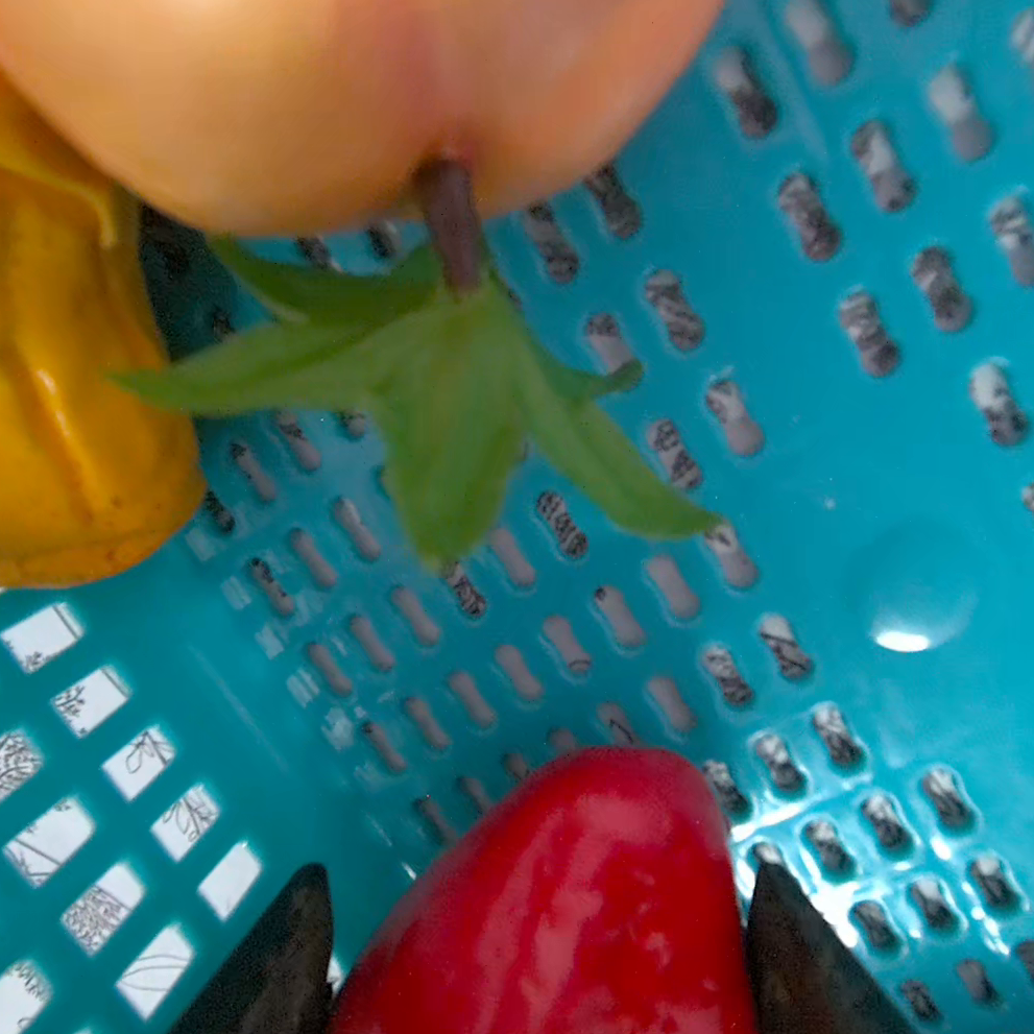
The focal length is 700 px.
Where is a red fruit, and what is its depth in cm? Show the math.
Location: (583, 902)
Opposite edges: (386, 921), (740, 921)
Size in pixels = 740 - 386 = 354 px
True size ~ 4.2 cm
Depth = focal length * true size / size in pixels = 700 * 4.2 / 354 = 8.3 cm
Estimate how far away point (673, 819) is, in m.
0.08
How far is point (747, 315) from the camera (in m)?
0.09
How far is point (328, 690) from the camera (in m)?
0.11
